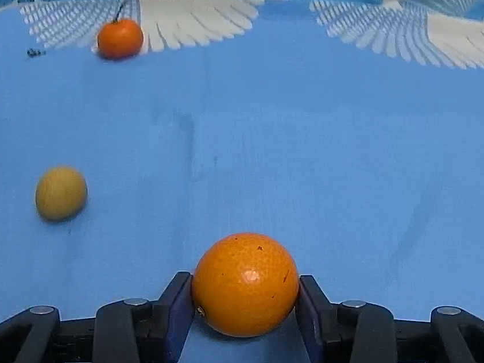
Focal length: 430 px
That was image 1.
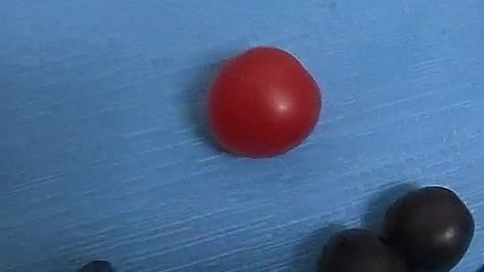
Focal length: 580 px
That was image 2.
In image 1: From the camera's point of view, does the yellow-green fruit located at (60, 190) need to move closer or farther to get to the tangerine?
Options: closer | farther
closer
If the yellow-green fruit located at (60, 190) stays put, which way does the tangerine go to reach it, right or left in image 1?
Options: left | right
left
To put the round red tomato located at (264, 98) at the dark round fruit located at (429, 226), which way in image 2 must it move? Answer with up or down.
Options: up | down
down
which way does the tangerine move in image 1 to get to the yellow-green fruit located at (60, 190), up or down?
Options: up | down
up
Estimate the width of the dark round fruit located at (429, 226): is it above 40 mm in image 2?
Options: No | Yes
No
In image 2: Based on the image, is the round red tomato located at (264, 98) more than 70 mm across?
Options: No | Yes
No
